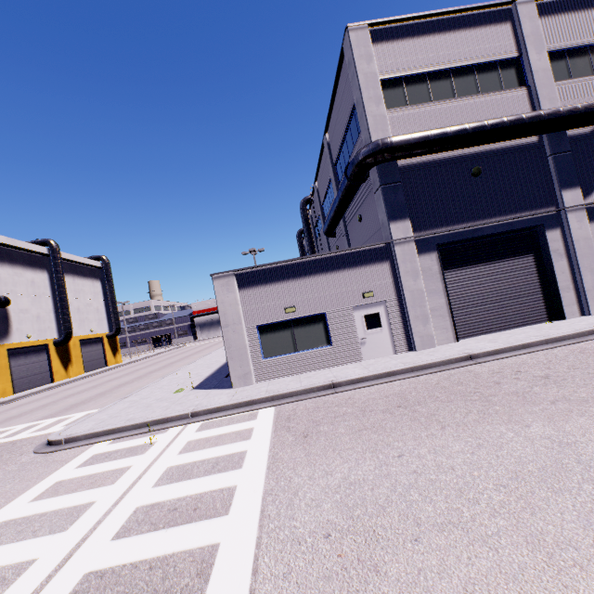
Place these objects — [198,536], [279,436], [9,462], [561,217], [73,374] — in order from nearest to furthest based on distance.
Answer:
[198,536] < [279,436] < [9,462] < [561,217] < [73,374]

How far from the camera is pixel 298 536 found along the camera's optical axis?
3.98 m

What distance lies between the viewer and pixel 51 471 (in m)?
8.03

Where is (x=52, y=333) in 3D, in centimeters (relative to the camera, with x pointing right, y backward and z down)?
(-2851, -3462, 427)

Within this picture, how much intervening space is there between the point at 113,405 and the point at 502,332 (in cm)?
1817

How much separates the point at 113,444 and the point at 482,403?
10522mm

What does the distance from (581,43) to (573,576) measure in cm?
2140

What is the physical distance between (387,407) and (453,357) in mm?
4237

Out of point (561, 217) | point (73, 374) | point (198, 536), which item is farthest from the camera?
point (73, 374)

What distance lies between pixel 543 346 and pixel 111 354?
167 feet

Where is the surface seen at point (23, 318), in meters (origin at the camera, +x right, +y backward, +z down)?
(-28.77, -31.27, 2.30)

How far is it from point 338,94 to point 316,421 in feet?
58.7

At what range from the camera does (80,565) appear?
4.24m

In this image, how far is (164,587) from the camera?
11.8ft

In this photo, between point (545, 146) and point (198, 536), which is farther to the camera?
point (545, 146)

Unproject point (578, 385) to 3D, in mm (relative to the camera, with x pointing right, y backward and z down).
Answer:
(6580, -6938, 2070)

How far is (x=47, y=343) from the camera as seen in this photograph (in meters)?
33.7

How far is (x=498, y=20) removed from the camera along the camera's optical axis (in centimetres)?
1397

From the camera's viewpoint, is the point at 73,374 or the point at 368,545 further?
the point at 73,374

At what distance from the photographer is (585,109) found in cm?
1262

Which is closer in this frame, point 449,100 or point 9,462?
point 9,462

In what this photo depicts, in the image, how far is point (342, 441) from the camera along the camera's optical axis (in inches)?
254

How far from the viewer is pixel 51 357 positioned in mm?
33844
